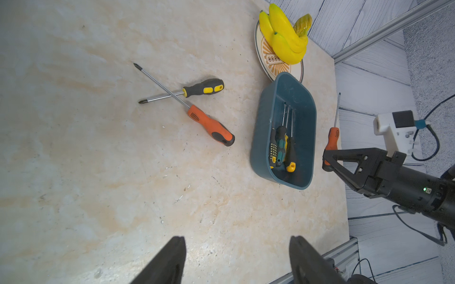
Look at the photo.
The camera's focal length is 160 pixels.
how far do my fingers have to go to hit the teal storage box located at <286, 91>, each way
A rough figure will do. I'd say 15cm right, 3cm up and 38cm forward.
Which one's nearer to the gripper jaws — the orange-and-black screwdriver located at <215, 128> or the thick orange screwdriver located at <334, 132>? That would be the orange-and-black screwdriver.
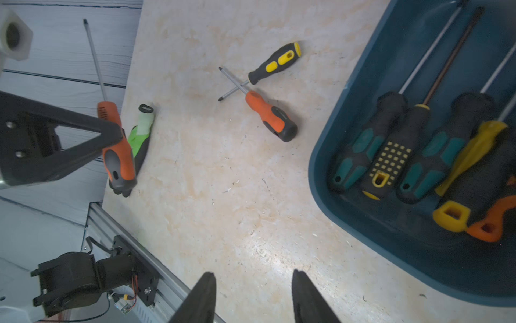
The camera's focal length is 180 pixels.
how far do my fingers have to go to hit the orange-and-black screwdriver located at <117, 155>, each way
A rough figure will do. I'd say 14cm left, 2cm up and 10cm forward.
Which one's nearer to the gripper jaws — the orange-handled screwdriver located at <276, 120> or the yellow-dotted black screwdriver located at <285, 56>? That would be the orange-handled screwdriver.
